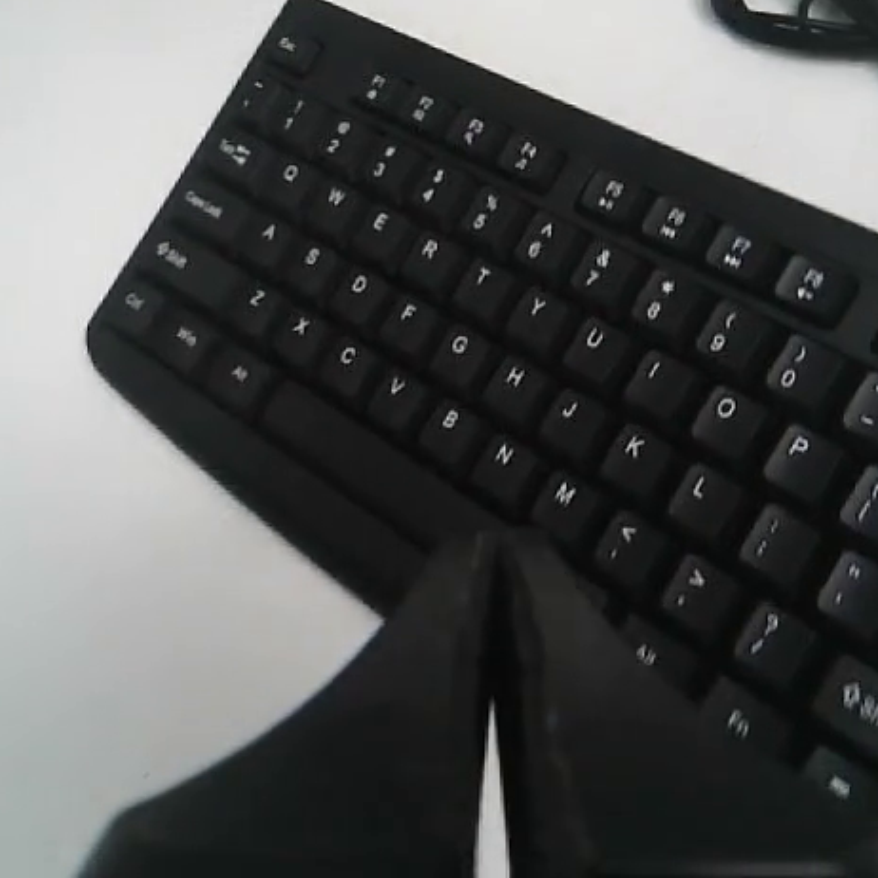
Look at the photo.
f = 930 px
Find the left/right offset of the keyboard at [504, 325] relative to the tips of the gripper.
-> Right by 0.006m
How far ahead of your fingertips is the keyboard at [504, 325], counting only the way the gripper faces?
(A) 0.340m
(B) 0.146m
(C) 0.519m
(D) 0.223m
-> B
